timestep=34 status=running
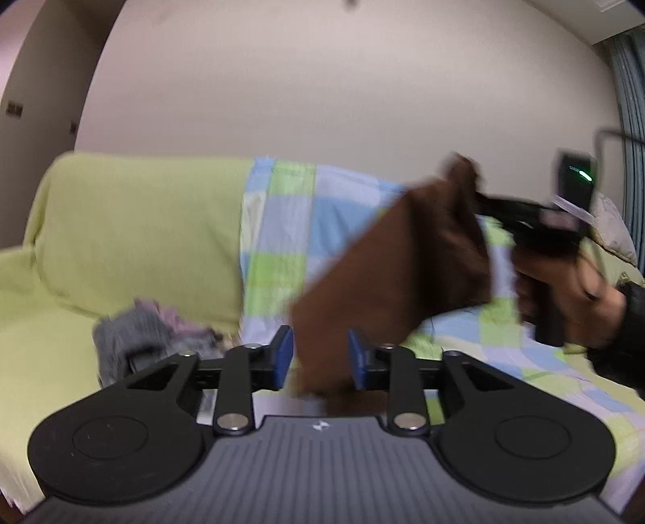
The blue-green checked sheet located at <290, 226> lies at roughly 69.1 centimetres from the camera.
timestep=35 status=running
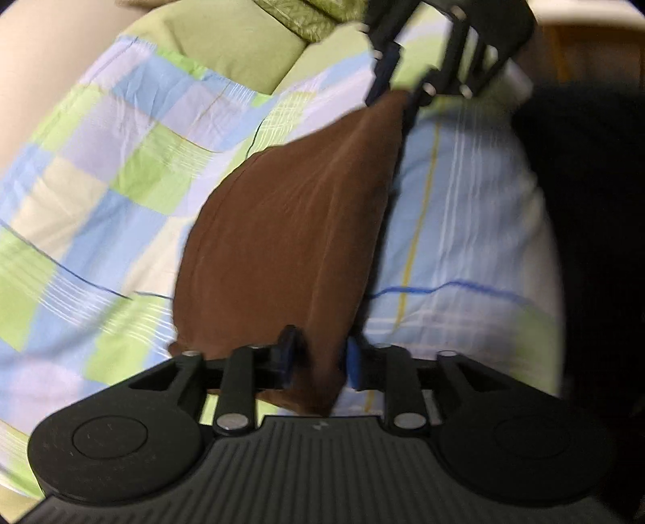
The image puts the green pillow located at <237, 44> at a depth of 62.1 centimetres.
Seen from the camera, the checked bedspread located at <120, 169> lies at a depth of 44.0 centimetres.
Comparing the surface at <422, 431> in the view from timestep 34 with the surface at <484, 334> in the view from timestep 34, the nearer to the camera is the surface at <422, 431> in the view from timestep 34.
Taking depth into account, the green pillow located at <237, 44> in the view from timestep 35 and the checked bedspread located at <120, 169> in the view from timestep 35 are 46.8 centimetres apart.
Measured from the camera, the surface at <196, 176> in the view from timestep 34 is 69.5 centimetres away.
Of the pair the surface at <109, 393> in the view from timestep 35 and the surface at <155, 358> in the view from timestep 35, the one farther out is the surface at <155, 358> in the view from timestep 35.
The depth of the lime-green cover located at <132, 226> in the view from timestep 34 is 66.4 centimetres.
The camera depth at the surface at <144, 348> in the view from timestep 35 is 34.7 centimetres.
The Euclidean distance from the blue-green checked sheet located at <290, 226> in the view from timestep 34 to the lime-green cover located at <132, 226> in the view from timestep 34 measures 41.7 centimetres.
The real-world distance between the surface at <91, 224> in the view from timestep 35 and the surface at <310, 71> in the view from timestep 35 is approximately 57.6 centimetres.
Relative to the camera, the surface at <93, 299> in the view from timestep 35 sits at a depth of 37.5 centimetres.
